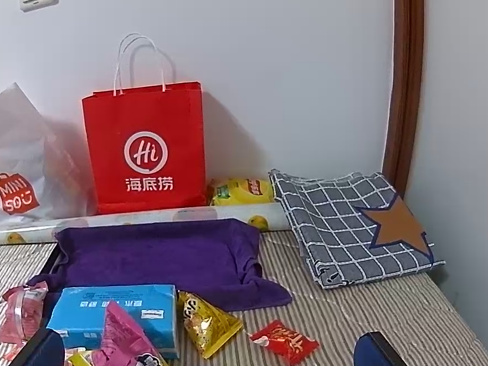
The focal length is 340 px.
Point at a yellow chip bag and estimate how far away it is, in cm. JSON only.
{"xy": [210, 326], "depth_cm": 40.3}
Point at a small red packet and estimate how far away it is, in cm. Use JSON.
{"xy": [290, 344], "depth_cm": 37.5}
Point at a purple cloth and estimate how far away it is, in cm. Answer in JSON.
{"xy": [210, 259], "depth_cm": 57.1}
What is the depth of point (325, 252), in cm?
52.5
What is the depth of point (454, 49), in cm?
45.6
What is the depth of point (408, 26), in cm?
55.0
